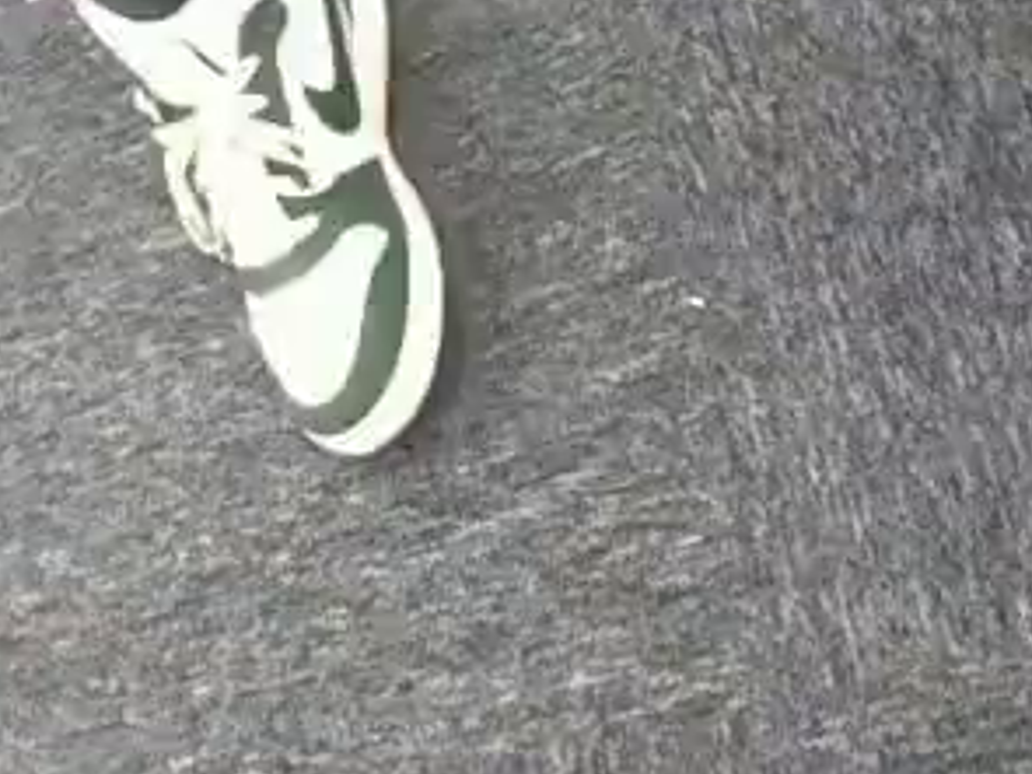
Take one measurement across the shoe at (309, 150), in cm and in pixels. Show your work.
True size ≈ 9.9 cm
Edges: (178, 215), (385, 113)
Apparent size = sqrt((385 - 178)^2 + (215 - 113)^2) = 231 px
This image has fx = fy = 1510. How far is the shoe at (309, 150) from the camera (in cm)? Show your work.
Distance from the camera = focal length * true size / apparent size = 1510 * 9.9 / 231 = 64.7 cm
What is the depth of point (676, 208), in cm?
59.9
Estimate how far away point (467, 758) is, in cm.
59.9
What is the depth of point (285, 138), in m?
0.622
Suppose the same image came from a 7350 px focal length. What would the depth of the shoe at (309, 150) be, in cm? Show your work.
Distance from the camera = focal length * true size / apparent size = 7350 * 9.9 / 231 = 315.0 cm
